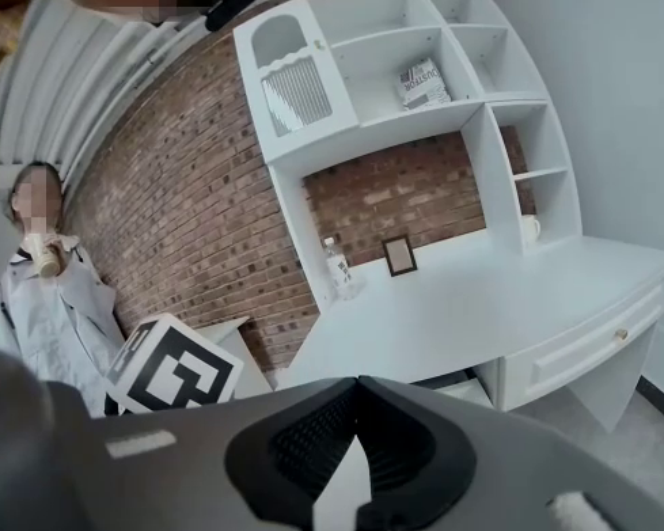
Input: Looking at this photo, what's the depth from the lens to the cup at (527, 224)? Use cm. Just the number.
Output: 51.8
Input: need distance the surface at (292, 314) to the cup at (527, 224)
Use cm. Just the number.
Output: 107.3
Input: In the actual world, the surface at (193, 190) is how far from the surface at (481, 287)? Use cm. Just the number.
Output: 133.6
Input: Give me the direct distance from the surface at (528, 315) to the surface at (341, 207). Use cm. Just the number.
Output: 76.1
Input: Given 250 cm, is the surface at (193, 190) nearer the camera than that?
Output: yep
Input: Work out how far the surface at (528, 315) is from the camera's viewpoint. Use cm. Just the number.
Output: 26.2
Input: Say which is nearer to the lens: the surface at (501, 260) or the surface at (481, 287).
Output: surface at (481, 287)
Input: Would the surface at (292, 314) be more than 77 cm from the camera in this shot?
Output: yep
